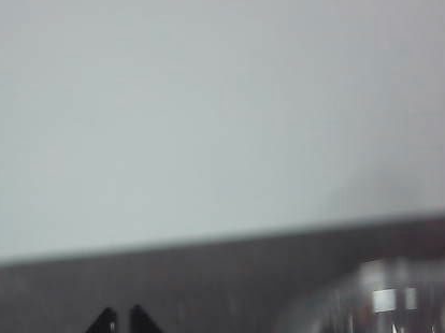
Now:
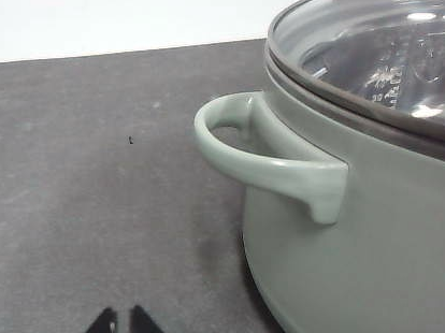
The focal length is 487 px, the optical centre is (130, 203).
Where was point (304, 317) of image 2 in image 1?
out of view
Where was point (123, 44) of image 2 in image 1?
[147, 242]
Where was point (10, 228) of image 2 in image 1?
out of view
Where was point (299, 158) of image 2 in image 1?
out of view
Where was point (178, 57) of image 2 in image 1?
[198, 255]
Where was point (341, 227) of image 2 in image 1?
out of view
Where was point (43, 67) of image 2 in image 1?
[78, 264]
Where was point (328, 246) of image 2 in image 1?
out of view
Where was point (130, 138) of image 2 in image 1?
out of view
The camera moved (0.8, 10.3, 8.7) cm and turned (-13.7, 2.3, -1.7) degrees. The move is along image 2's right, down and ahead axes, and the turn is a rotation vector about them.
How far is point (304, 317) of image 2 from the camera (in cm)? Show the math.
Match in image 1: out of view, so can't triangulate
Depth by eye ≈ 21.6 cm
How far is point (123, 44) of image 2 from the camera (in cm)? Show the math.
Match in image 1: (147, 242)
Lens distortion: small
Corrected for the turn = (147, 242) rotated by (13.7, -2.3, 1.7) degrees = (128, 125)
Shift in y = 125 - 44 = 81 px
Pixels from centre = 125 - 203 = -78 px
Depth = (focal length * move down - pixels from centre * move ahead) / shift = (487 * 10.3 - (-78) * 8.7) / 81 = (5016.1 - (-678.6)) / 81 = 5694.7 / 81 = 70.3 cm
